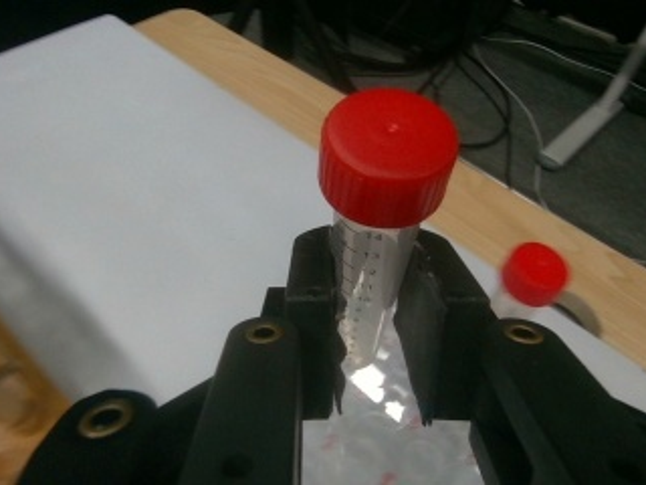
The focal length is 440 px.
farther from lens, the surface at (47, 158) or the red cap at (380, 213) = The surface at (47, 158).
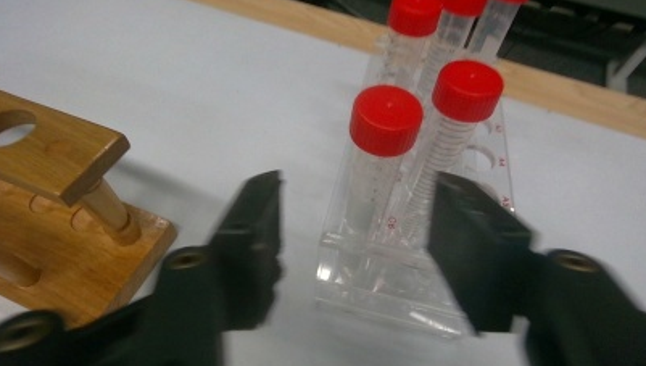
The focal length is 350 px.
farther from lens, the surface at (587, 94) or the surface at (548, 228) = The surface at (587, 94).
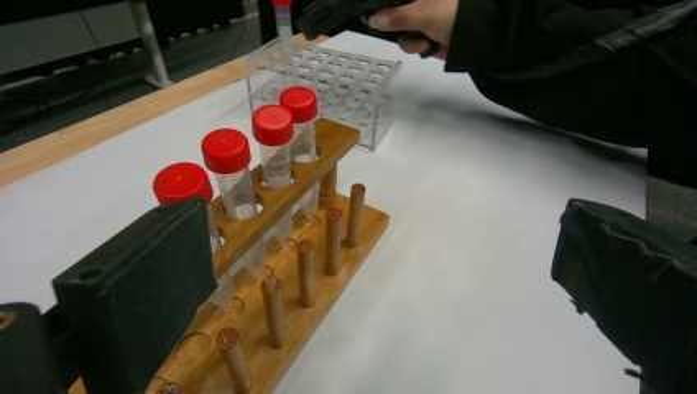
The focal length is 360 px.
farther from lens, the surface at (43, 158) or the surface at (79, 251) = The surface at (43, 158).
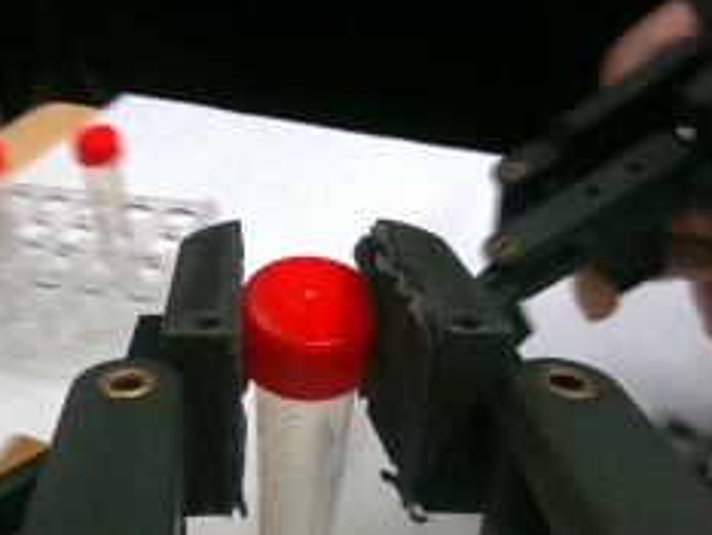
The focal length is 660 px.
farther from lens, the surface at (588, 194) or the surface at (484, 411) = The surface at (588, 194).
